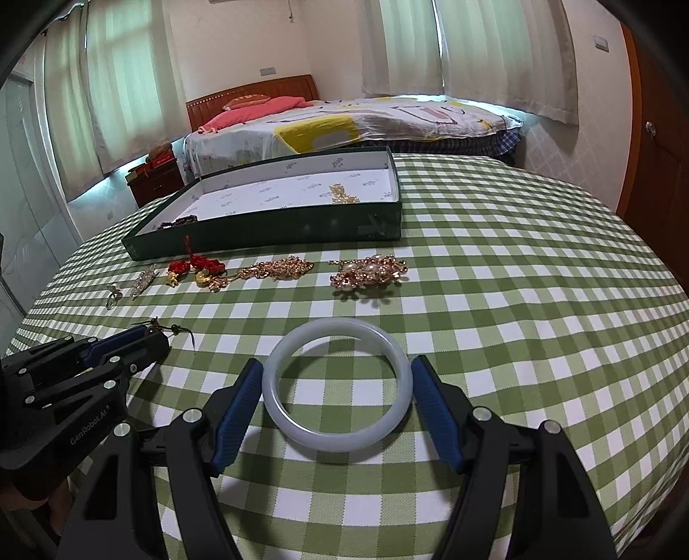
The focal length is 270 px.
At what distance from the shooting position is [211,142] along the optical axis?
3.288 feet

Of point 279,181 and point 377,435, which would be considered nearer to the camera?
point 377,435

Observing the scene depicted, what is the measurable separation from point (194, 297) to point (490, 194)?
34.4cm

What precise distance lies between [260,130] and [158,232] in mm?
485

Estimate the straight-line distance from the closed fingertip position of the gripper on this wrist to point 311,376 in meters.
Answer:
0.015

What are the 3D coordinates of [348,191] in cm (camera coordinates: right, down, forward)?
(1.6, -12.6, 30.1)

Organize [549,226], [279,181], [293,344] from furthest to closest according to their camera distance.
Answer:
1. [279,181]
2. [549,226]
3. [293,344]

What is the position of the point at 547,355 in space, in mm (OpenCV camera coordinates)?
(123, 34, 113)

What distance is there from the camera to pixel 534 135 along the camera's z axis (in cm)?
97.5

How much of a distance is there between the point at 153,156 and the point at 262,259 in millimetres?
2275

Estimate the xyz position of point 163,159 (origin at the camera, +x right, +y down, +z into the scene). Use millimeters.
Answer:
(-1404, -1118, 1604)

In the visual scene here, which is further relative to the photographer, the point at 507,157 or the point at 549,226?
the point at 507,157

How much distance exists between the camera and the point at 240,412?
84 millimetres

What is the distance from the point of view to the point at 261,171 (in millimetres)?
382

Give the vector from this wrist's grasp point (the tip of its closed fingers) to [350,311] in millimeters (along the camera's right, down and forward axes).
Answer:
(8, -27, 33)

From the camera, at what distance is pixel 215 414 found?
7.5 cm

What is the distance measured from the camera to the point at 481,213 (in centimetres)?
23.7

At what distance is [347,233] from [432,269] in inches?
2.97

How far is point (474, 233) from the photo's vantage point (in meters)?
0.210

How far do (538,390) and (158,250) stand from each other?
1.178 ft

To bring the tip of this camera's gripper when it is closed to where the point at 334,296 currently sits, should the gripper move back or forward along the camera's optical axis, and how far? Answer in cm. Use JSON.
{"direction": "forward", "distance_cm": 4.6}

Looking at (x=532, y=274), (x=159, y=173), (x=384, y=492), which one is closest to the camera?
(x=384, y=492)

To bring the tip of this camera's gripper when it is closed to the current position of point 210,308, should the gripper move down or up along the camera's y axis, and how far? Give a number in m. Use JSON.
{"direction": "up", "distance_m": 0.027}

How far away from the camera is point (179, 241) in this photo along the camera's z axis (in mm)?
239

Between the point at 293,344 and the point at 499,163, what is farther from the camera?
the point at 499,163

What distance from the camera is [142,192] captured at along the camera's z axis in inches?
62.79

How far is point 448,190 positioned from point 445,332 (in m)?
0.224
